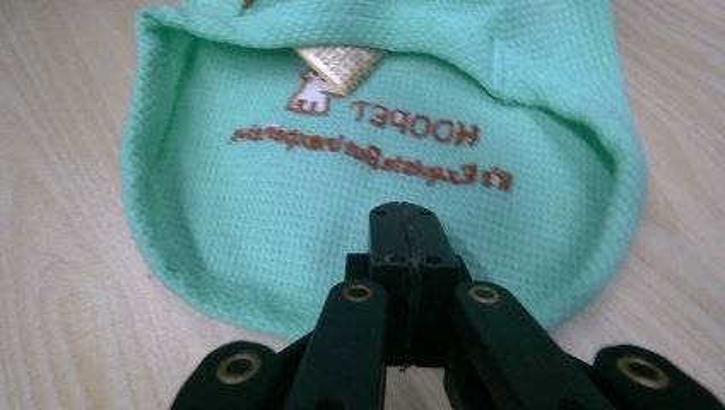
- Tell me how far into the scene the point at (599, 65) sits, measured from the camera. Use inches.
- The point at (599, 65) sits about 5.4 inches away.
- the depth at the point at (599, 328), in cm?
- 10.5 centimeters.
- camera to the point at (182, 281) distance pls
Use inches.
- 4.5 inches.
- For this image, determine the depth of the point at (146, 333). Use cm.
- I'd say 11.1 centimeters.
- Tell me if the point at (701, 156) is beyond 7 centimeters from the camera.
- Yes.
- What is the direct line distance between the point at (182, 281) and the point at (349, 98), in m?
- They're about 0.085 meters apart.
